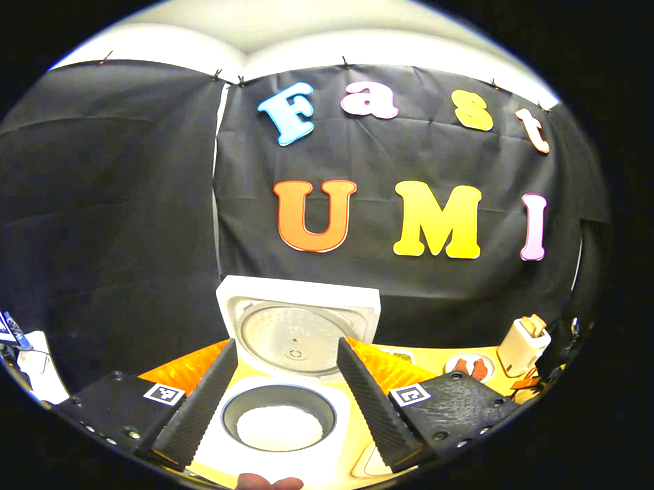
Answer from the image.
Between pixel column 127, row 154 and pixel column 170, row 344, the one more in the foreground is pixel column 127, row 154.
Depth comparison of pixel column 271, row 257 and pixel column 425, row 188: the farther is pixel column 271, row 257.
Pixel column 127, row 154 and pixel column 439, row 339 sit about 56.4 inches from each other.
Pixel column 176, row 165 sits 25.5 inches from the camera.
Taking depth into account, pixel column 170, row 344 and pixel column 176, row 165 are 32.6 inches apart.
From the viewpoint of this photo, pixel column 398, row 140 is 27.2 inches away.
